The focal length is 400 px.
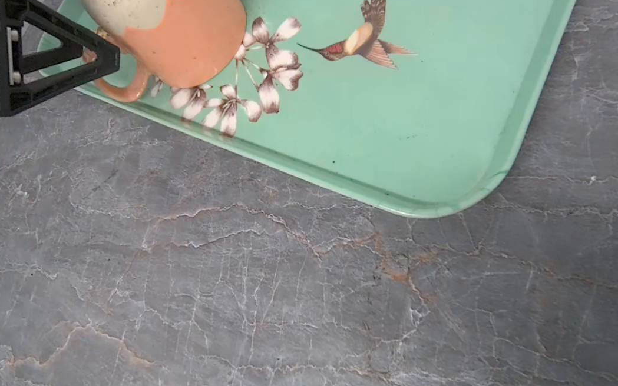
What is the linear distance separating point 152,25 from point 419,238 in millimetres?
210

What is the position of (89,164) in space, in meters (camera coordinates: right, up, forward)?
(-0.191, 0.023, 0.339)

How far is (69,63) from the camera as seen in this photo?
319mm

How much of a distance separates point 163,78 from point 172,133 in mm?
40

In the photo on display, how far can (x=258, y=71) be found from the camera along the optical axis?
297mm

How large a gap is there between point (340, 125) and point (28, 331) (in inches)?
11.09

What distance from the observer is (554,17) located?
0.733 feet

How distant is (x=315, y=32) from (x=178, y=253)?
6.96 inches

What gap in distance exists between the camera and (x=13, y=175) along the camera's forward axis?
1.227 feet

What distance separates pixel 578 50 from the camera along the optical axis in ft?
0.739

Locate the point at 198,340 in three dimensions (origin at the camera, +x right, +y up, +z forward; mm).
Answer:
(-70, -87, 248)

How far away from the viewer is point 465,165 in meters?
0.222

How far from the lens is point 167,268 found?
27.5 cm

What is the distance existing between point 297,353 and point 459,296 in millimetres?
92

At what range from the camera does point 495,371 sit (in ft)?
0.624

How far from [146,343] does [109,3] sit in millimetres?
207

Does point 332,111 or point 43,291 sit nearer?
point 332,111

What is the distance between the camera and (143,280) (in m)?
0.278

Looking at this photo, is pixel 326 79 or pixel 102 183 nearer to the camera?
pixel 326 79

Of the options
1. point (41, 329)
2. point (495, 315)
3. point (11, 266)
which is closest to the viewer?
point (495, 315)

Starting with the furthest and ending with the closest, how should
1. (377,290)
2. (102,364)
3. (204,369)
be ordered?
(102,364) > (204,369) > (377,290)

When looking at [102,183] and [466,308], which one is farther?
[102,183]

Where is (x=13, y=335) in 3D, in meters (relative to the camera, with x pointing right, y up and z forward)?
(-0.235, -0.106, 0.307)
